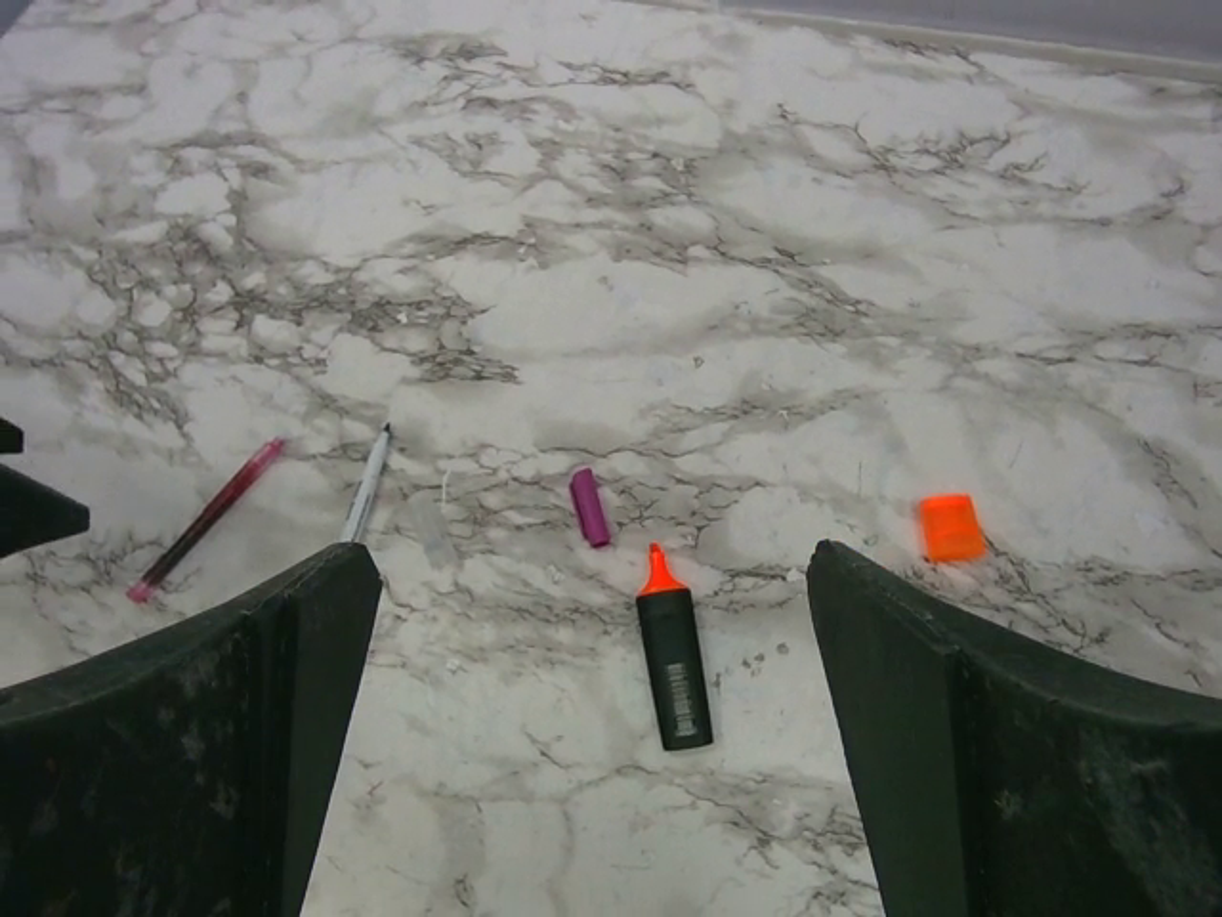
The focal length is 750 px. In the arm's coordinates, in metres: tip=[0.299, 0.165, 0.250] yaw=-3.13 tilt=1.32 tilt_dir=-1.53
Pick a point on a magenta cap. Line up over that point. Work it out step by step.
Magenta cap: at (590, 507)
Spot straight below the gripper: (654, 711)
Gap right in the image ≈ -0.031 m
Gap up in the image ≈ 0.102 m
Image right, in the arm's axes = (cos(yaw), sin(yaw)) = (cos(-3.13), sin(-3.13)) = (-1.000, -0.012)
Image up, in the arm's axes = (-sin(yaw), cos(yaw)) = (0.012, -1.000)
Move = gap right × image right + gap up × image up = -0.031 × (-1.000, -0.012) + 0.102 × (0.012, -1.000) = (0.032, -0.102) m
New position = tip + move = (0.299, 0.165) + (0.032, -0.102) = (0.331, 0.063) m
Distance to move = √(0.032² + (-0.102)²) = 0.107 m
Lined up before the move (within 0.02 m)? 0.107 ≥ 0.02, so no
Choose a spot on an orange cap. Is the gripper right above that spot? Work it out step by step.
Orange cap: at (949, 526)
Spot straight below the gripper: (654, 711)
Gap right in the image ≈ 0.149 m
Gap up in the image ≈ 0.083 m
Image right, in the arm's axes = (cos(yaw), sin(yaw)) = (cos(-3.13), sin(-3.13)) = (-1.000, -0.012)
Image up, in the arm's axes = (-sin(yaw), cos(yaw)) = (0.012, -1.000)
Move = gap right × image right + gap up × image up = 0.149 × (-1.000, -0.012) + 0.083 × (0.012, -1.000) = (-0.148, -0.085) m
New position = tip + move = (0.299, 0.165) + (-0.148, -0.085) = (0.151, 0.080) m
Distance to move = √((-0.148)² + (-0.085)²) = 0.171 m
Lined up (within 0.02 m)? 0.171 ≥ 0.02, so no
